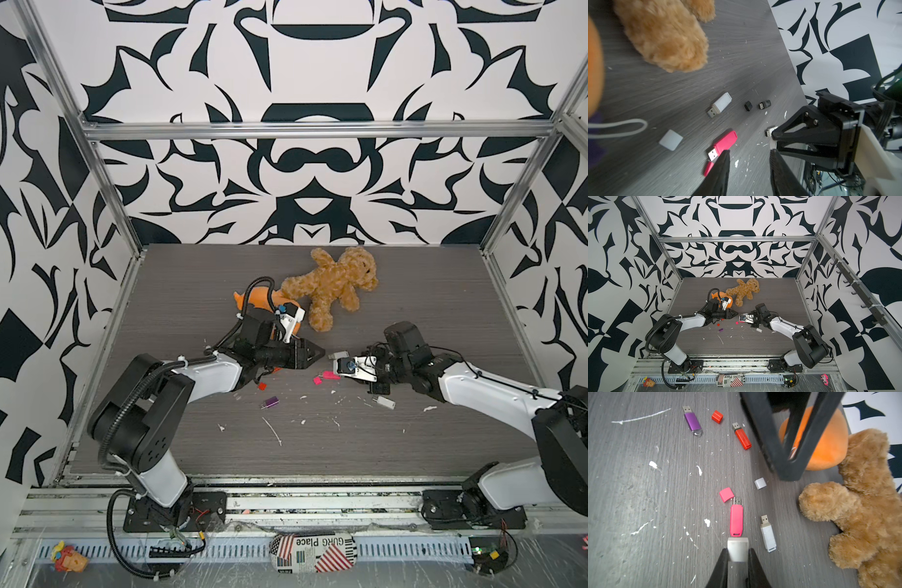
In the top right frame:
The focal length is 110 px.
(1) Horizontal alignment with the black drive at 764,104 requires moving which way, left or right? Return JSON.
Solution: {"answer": "right"}
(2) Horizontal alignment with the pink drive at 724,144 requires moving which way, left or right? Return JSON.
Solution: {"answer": "left"}
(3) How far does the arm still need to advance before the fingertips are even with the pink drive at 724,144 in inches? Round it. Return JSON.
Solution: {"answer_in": 2}
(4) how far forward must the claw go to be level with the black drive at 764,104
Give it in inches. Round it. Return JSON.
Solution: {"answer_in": 7}
